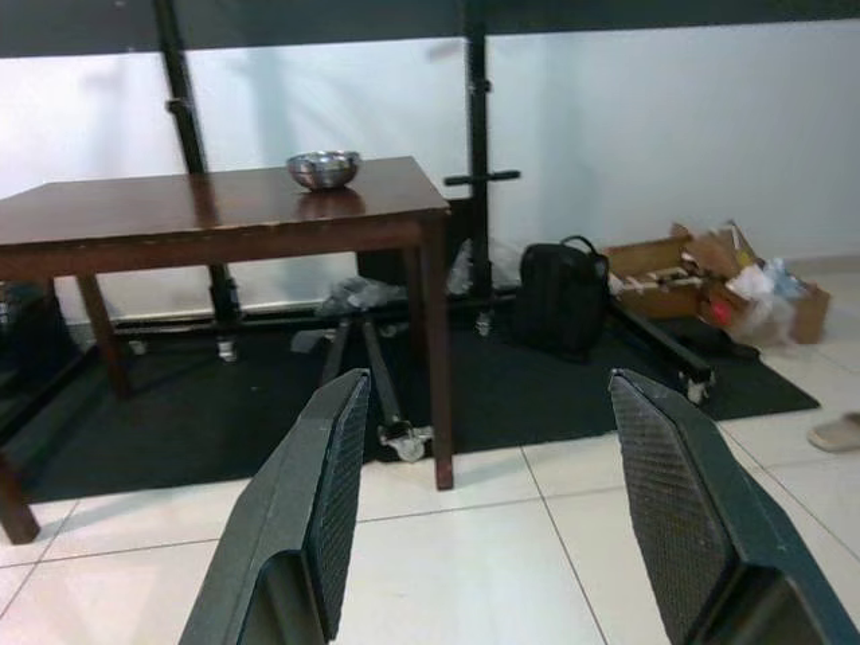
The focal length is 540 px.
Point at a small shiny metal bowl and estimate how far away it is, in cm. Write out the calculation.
Pixel: (323, 169)
Endpoints: (291, 173), (358, 168)
Span in the image = sqrt((358 - 291)^2 + (173 - 168)^2) = 67 px
Physical span ≈ 13.1 cm
Distance from the camera = focal length * physical span / span in the image = 540 * 13.1 / 67 = 105.6 cm
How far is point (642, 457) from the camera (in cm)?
9.4
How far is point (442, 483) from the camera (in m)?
1.14
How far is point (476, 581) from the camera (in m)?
0.93
